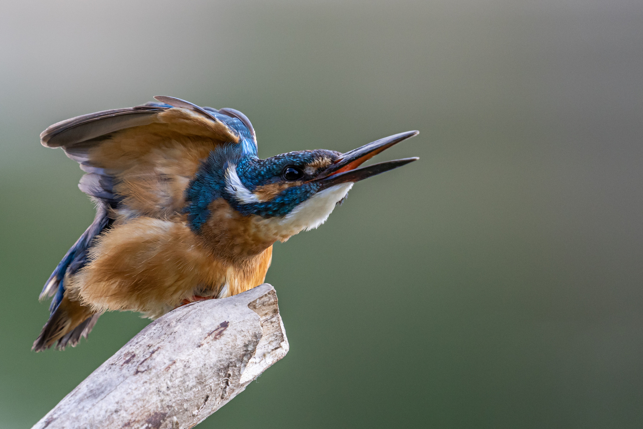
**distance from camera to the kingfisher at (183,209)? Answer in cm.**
Approx. 25.6 cm

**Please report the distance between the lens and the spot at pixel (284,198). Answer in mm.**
Approx. 242 mm

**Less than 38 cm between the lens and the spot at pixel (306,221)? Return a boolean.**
True

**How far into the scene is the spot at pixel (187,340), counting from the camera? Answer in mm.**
Approx. 217 mm

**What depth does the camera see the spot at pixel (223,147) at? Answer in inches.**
Approx. 10.3 in

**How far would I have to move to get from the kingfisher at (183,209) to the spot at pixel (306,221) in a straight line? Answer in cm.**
Approx. 4.8 cm

